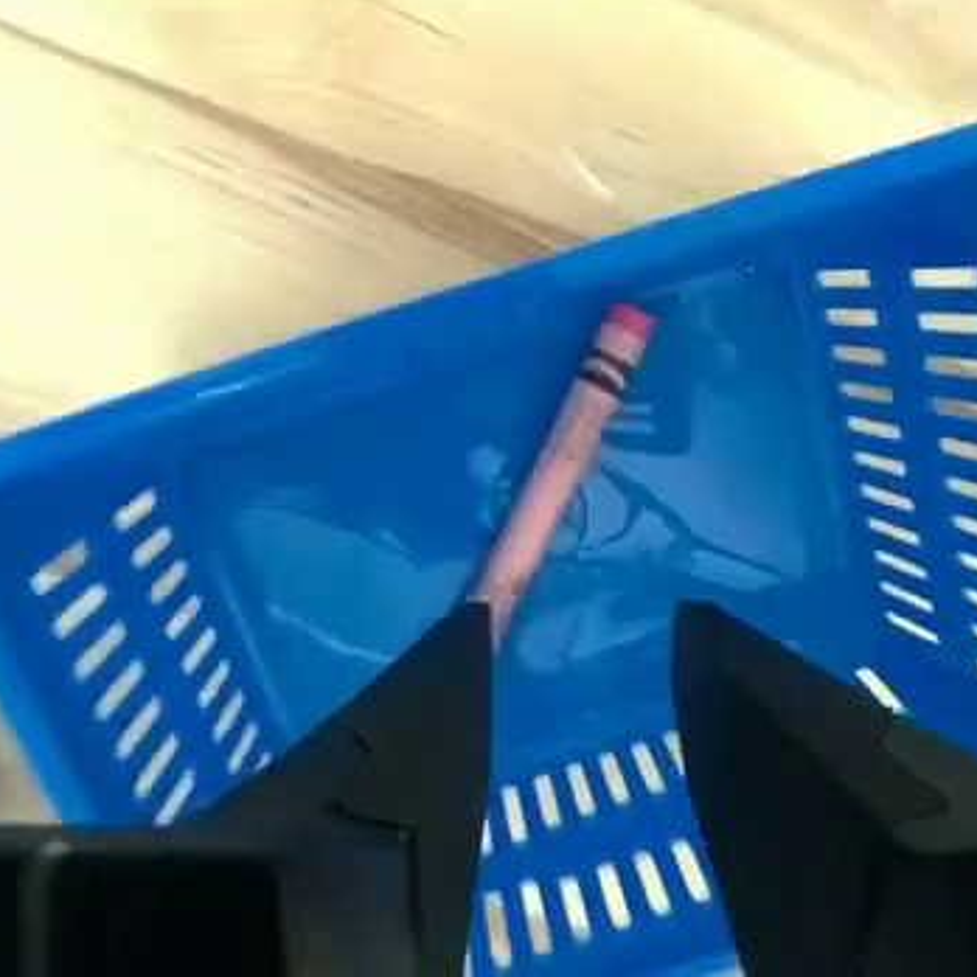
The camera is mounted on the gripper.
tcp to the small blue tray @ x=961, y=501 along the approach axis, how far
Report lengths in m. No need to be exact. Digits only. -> 0.04
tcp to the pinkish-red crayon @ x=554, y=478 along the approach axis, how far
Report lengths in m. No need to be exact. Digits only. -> 0.06
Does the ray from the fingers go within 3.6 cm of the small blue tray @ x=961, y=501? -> no
